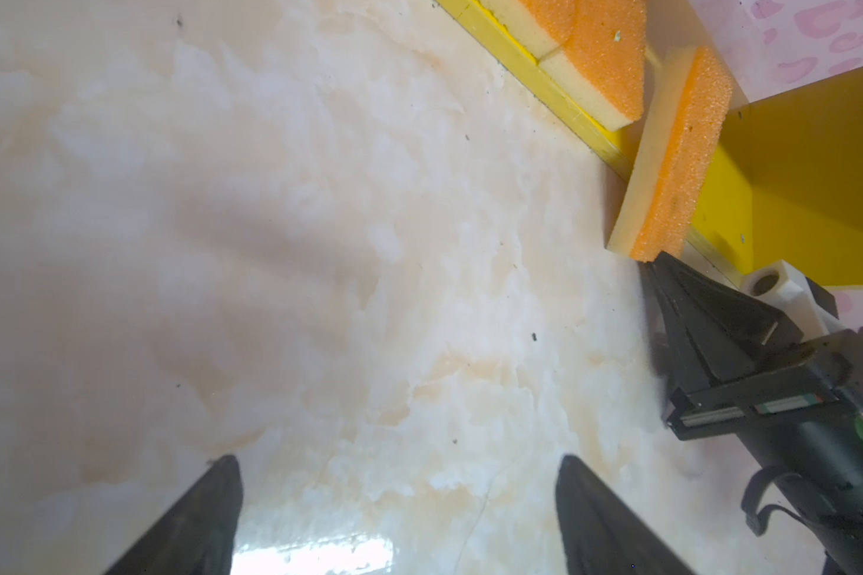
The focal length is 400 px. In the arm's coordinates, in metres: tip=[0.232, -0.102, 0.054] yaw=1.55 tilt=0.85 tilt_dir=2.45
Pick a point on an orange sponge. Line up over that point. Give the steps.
Orange sponge: pixel (687, 113)
Where the gripper would land: (309, 434)
Gap right in the picture ≈ 0.217 m
Gap up in the picture ≈ 0.150 m
Picture right, in the arm's axes = (cos(yaw), sin(yaw)) = (cos(1.55), sin(1.55)) = (0.021, 1.000)
Picture up, in the arm's axes = (-sin(yaw), cos(yaw)) = (-1.000, 0.021)
Move = gap right * picture right + gap up * picture up = 0.217 * (0.021, 1.000) + 0.150 * (-1.000, 0.021) = (-0.145, 0.220) m
Goal = tip + move = (0.232, -0.102) + (-0.145, 0.220) = (0.087, 0.118) m
Distance to move = sqrt((-0.145)^2 + 0.220^2) = 0.263 m
Lined up to begin with (within 0.02 m)? 0.263 >= 0.02, so no
